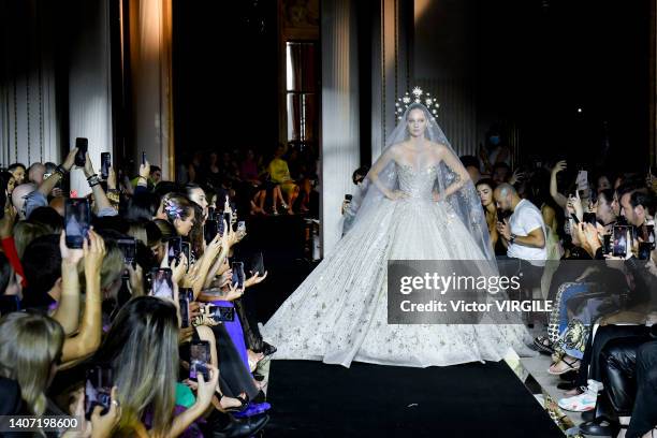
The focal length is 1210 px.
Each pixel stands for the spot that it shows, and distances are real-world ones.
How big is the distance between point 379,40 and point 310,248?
241 centimetres

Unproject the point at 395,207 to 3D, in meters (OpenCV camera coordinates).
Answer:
(0.44, -0.07, 7.91)

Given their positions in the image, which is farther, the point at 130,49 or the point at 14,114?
the point at 130,49

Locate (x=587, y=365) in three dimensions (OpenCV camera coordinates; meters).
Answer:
(1.28, 0.72, 5.96)

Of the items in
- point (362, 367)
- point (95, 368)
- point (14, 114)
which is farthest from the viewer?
point (14, 114)

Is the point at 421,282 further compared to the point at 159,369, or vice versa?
the point at 421,282

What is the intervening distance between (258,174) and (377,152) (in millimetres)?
8105

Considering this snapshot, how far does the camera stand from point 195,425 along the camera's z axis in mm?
4113

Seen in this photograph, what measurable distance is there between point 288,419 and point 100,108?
6240 mm

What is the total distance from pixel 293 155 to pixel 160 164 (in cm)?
654

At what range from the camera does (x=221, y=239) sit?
5.91 m

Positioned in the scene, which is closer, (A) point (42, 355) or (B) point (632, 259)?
(A) point (42, 355)

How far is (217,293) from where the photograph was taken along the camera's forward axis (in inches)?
237

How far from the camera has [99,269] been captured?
380cm

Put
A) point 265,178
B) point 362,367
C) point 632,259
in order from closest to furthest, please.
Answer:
point 632,259 < point 362,367 < point 265,178

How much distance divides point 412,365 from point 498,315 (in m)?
0.80

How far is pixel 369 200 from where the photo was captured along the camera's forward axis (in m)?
8.21

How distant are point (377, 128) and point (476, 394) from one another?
261 inches

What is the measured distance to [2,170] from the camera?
9359 millimetres

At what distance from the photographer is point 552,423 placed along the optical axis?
5781mm

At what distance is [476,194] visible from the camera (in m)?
8.10

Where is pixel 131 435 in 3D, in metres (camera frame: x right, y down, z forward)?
(-0.57, 0.63, 3.49)

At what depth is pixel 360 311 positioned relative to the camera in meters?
7.49
